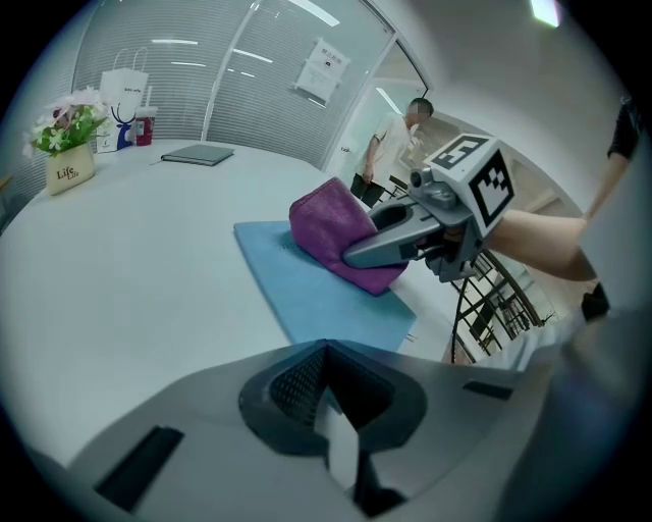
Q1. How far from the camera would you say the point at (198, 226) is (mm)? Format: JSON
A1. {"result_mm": 149}

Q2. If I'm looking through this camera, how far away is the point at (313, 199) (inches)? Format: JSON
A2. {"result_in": 5.9}

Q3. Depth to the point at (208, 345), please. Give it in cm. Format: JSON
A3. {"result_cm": 8.2}

